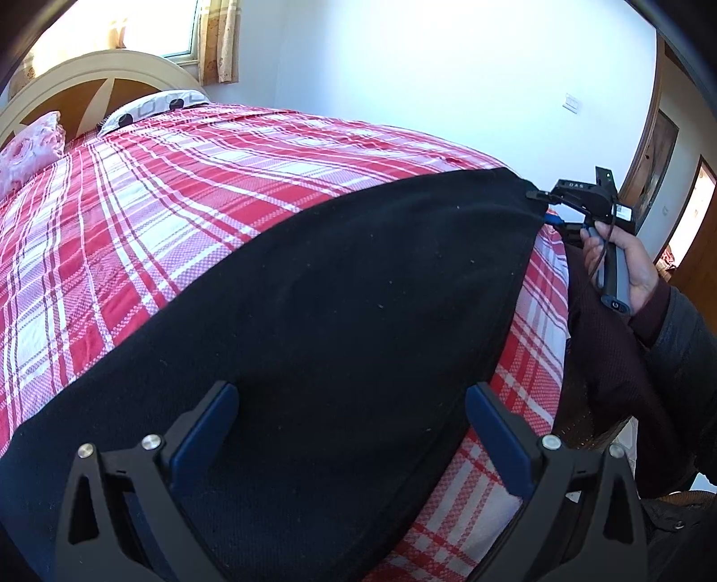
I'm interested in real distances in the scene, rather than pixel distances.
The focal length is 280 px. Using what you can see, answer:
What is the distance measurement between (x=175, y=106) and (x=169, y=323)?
1412mm

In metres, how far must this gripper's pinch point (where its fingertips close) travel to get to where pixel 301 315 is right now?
0.039

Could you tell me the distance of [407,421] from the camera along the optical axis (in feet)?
0.369

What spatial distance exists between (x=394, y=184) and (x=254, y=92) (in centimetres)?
206.5

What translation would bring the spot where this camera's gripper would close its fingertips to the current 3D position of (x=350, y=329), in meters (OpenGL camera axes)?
(0.000, 0.023, -0.005)

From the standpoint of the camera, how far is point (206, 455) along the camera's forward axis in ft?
0.242

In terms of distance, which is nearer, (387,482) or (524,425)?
(524,425)

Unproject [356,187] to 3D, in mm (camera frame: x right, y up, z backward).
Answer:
(5, 110, -239)

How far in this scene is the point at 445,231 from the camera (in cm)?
20.2

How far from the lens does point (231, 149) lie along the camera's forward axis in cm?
38.2

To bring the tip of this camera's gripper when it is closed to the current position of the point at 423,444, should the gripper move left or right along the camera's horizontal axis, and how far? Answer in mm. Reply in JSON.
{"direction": "right", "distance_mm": 32}

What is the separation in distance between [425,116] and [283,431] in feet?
5.537

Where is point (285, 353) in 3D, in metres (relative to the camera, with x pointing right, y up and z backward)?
(-0.030, -0.021, -0.119)

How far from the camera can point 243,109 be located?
770 millimetres

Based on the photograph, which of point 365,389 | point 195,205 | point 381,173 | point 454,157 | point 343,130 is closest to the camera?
point 365,389

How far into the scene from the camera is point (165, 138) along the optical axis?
0.461 metres

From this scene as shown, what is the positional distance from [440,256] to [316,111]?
196.0 centimetres

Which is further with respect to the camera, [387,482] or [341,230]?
[341,230]

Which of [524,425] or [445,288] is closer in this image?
[524,425]

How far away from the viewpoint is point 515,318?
18.5 cm

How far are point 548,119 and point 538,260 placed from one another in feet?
4.461

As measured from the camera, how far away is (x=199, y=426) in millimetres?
73

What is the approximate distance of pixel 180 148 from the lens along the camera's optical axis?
39.1 cm

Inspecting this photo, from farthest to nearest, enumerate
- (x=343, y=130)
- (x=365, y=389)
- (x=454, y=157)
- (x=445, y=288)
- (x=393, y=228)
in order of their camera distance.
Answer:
(x=343, y=130) → (x=454, y=157) → (x=393, y=228) → (x=445, y=288) → (x=365, y=389)

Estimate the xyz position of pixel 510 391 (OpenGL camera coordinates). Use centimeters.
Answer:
(10.0, -5.4, -14.6)

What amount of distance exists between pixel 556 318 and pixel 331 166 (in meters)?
0.293

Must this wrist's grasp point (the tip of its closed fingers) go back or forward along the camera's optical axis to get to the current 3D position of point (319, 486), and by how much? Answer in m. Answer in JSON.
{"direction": "back", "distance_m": 0.041}
